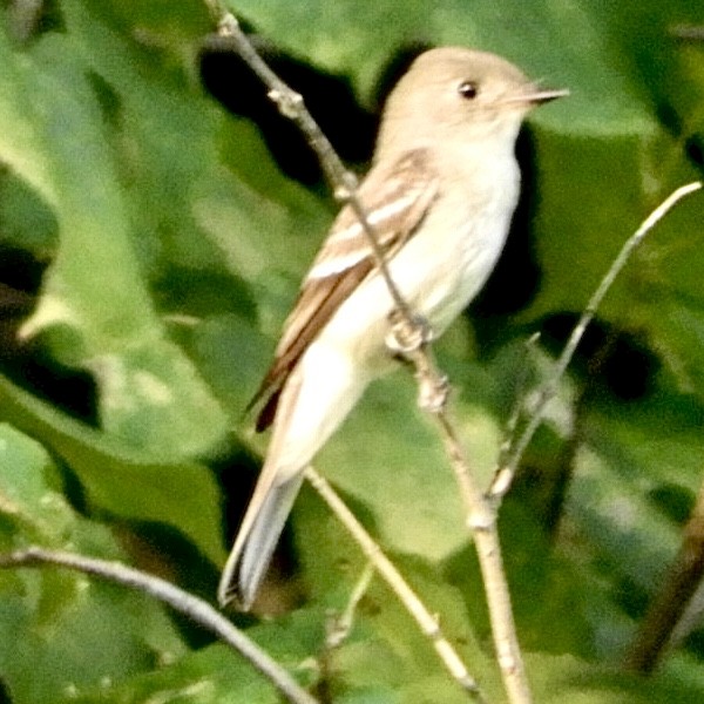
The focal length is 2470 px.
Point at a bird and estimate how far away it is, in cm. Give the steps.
Position in the image: (419, 249)
Opposite edges: (217, 596), (499, 56)
Apparent span = sqrt((499 - 217)^2 + (596 - 56)^2) = 609 px
Physical span ≈ 13.3 cm
Depth = focal length * physical span / apparent span = 2470 * 13.3 / 609 = 53.9 cm
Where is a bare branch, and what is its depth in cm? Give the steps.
Position in the image: (576, 338)
Opposite edges: (489, 495), (696, 181)
Apparent span = sqrt((696 - 489)^2 + (495 - 181)^2) = 376 px
Physical span ≈ 6.7 cm
Depth = focal length * physical span / apparent span = 2470 * 6.7 / 376 = 44.0 cm
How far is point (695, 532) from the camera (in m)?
0.486
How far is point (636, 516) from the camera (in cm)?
53.4
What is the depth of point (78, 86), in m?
0.469
